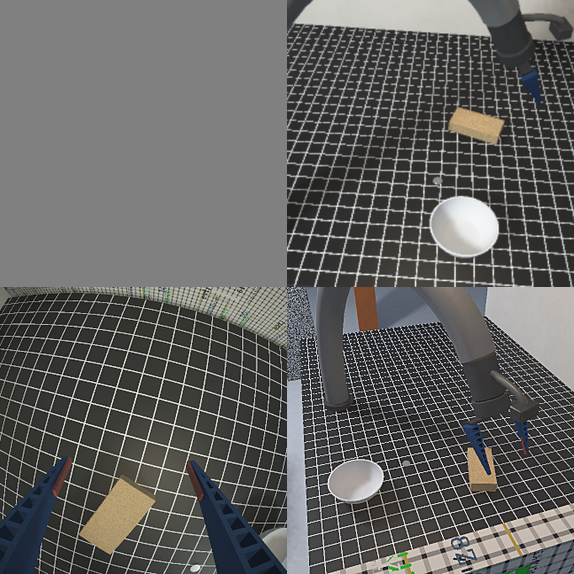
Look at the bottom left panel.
Measured from the camera, the farther of the spot at column 192, row 304 and the box at pixel column 118, row 514 is the spot at column 192, row 304.
distance from the spot at column 257, row 520 to the coin at pixel column 195, row 567 is roughly 15 cm
Measured from the camera, the coin at pixel column 195, row 567 is 26 cm away.
